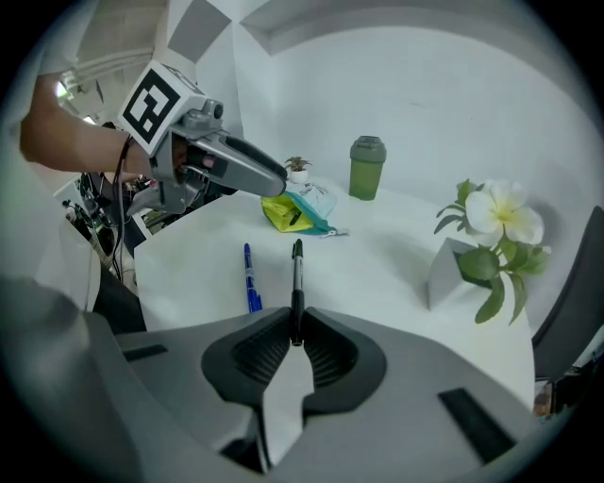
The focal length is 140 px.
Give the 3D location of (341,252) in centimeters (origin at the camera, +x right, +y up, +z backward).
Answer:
(6.0, -2.2, -21.3)

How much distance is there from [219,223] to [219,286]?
0.179 metres

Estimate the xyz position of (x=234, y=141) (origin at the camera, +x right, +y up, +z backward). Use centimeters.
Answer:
(-8.4, 12.0, -14.8)

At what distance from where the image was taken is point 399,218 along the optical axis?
280 millimetres

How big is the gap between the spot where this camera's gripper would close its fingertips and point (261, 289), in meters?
0.078

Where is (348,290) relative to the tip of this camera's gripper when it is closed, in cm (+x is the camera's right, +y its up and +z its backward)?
(6.4, -1.0, -5.6)

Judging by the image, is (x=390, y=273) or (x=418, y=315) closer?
(x=418, y=315)

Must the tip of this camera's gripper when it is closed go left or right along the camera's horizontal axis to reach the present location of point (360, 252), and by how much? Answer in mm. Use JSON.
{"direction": "right", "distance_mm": 98}

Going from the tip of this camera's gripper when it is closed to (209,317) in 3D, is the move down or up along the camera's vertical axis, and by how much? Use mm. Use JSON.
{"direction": "down", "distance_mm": 41}

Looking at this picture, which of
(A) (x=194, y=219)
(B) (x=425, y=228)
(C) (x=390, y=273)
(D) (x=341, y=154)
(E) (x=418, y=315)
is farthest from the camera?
(D) (x=341, y=154)

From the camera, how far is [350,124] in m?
0.422

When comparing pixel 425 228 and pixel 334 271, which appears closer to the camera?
pixel 334 271

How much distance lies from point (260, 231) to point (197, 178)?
14.4 cm

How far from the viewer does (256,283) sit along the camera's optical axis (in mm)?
177

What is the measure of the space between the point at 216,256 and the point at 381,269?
25.9 centimetres

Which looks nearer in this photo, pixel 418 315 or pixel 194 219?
pixel 418 315

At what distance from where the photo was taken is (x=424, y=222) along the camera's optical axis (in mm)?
264

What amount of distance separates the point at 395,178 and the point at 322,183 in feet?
0.893

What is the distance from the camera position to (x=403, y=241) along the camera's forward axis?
0.730 feet

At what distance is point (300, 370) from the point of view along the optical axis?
10.1 cm

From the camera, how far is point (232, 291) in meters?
0.168

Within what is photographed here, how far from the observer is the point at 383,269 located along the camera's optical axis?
0.181 meters

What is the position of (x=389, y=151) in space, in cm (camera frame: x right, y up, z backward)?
(30.2, 30.1, -40.1)

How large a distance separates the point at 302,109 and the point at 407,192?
0.534m

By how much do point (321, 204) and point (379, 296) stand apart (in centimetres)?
19.4

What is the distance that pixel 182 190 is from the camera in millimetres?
130

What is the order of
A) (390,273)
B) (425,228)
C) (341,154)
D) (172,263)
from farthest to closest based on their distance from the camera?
(341,154) > (425,228) > (172,263) > (390,273)
